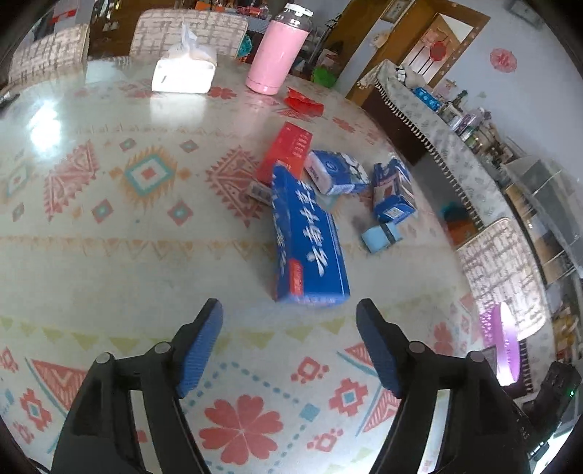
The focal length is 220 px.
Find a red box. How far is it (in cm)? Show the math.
Pixel: (288, 151)
Edges: (268, 148), (303, 166)
Size in pixels = √((303 − 268)² + (166 − 148)²) = 39 px
Real size ≈ 4.1 cm
Distance from the camera = focal length × real size ÷ size in pixels = 220 × 4.1 ÷ 39 = 23.1 cm
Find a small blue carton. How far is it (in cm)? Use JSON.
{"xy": [394, 190], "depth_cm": 25.0}
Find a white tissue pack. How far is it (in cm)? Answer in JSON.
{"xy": [184, 71], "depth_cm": 23.0}
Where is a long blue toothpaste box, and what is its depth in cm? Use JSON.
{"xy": [310, 241], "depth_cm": 15.5}
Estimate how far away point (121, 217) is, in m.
0.14
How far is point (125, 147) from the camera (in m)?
0.17
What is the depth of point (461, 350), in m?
0.22
